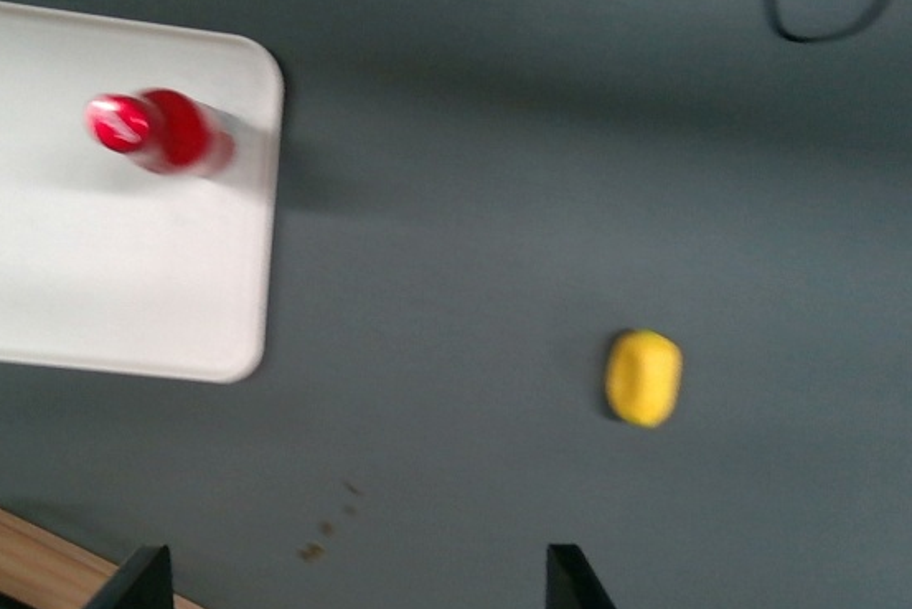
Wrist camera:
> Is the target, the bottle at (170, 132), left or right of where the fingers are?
Left
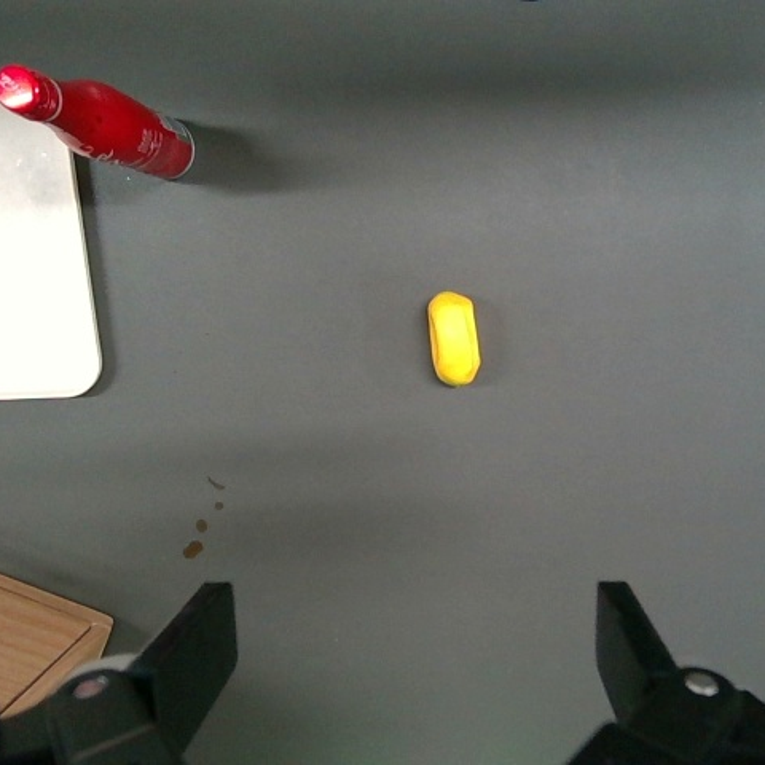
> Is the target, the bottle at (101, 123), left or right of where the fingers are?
Left
